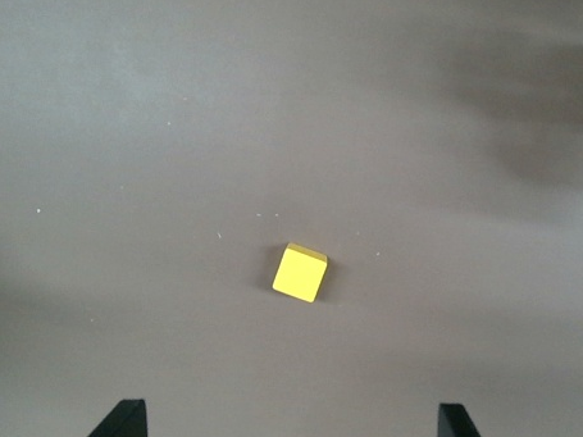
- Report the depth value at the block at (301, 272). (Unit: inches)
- around 21.9 inches
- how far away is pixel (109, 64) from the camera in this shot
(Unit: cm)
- around 59.7 centimetres
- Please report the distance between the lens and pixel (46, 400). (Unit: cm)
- around 64.6 centimetres
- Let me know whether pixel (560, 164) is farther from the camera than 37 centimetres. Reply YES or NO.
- YES
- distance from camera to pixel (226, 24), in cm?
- around 58.3 centimetres
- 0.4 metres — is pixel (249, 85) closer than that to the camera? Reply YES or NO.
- NO
